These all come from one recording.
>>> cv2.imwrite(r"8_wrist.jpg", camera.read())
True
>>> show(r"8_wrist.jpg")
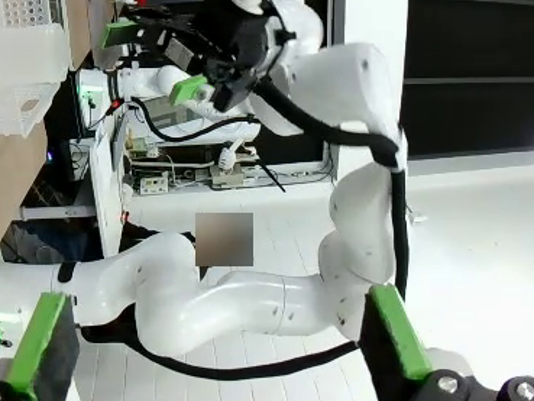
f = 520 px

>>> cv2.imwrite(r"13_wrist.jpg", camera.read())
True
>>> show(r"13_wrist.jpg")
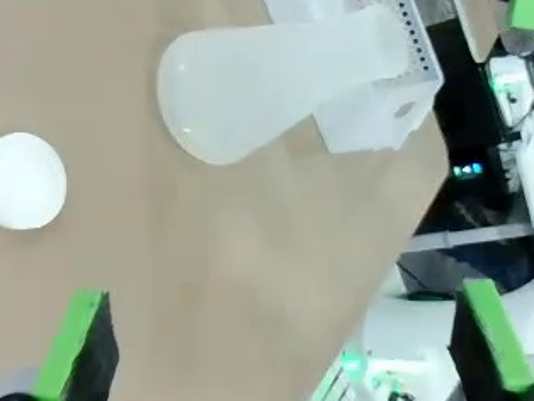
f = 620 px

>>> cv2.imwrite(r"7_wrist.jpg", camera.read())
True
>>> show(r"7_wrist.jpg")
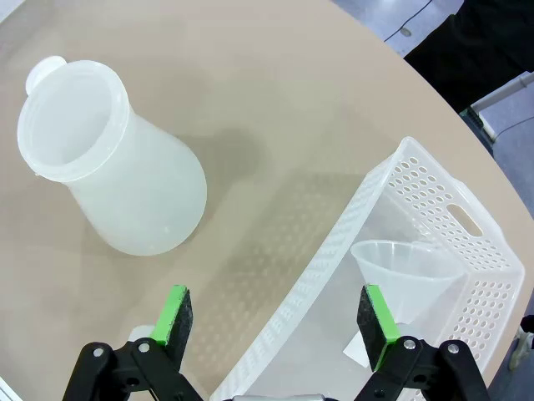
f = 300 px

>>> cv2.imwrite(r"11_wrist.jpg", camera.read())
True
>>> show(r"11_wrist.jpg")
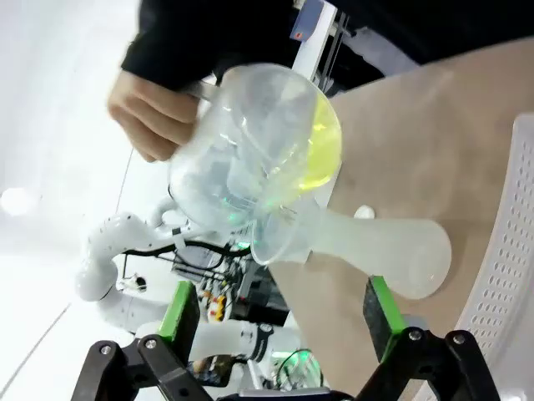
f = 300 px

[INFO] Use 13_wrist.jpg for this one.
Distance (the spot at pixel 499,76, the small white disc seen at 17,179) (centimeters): 170
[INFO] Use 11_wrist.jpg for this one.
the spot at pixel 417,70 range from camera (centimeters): 48
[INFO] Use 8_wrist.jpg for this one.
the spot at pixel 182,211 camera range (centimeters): 484
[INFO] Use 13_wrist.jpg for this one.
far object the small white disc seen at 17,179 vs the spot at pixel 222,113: spot at pixel 222,113
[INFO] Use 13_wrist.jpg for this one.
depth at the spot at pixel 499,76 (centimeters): 176
